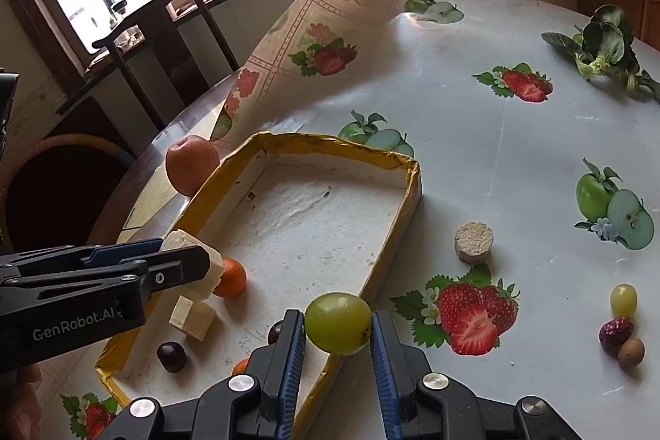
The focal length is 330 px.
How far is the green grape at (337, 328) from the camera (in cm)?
12.0
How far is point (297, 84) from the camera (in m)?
0.415
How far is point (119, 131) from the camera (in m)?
1.052
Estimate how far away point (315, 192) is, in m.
0.327
